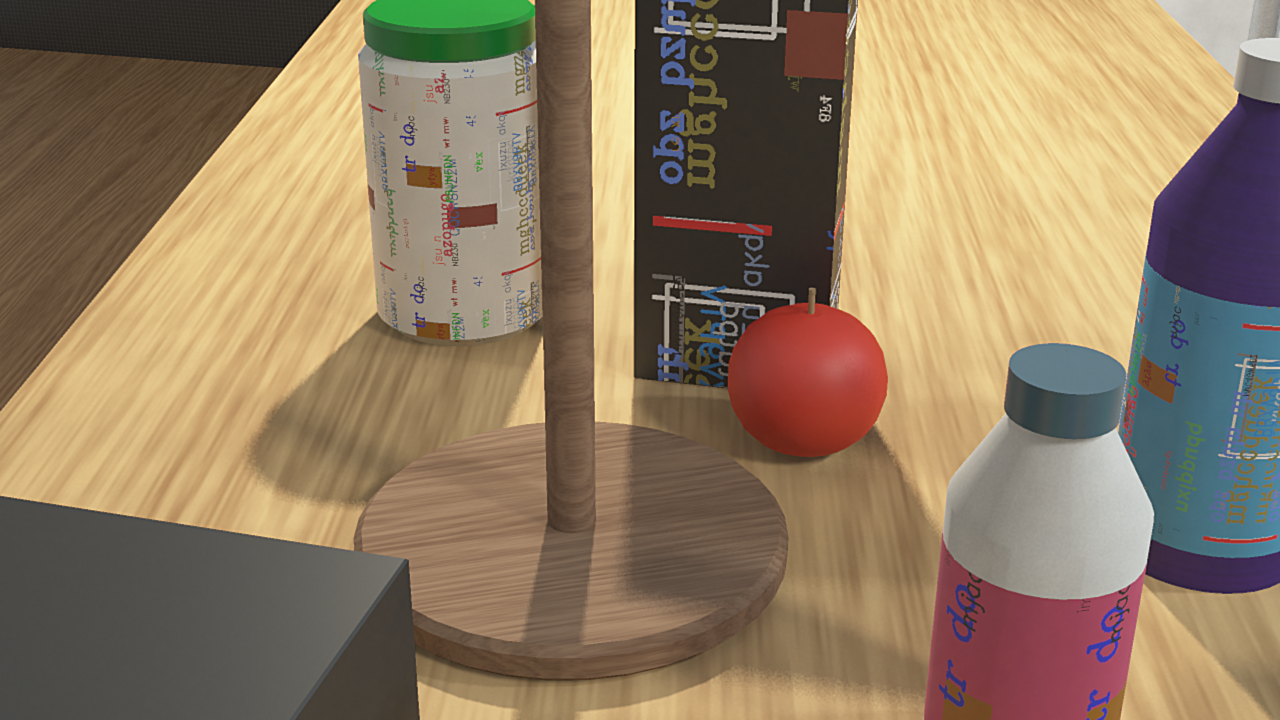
Prompt: From this vantage point, how far off is pixel (682, 253)?
Response: 0.678 meters.

Prompt: Who's farther from the camera here, the bottle at (1042, 551) or the jar at (453, 167)?
Response: The jar.

Prompt: Which one is more in the foreground, pixel (1080, 113) or pixel (319, 611)?
Response: Pixel (319, 611).

